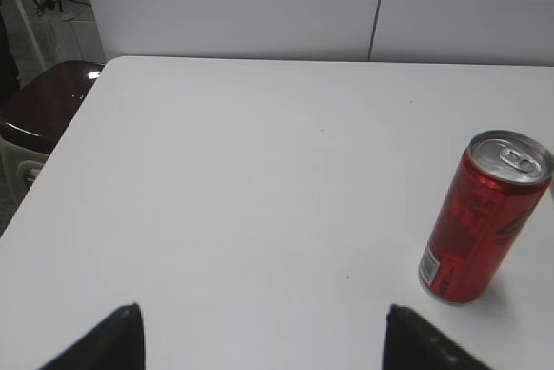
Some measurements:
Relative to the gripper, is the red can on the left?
no
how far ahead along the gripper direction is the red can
209 mm
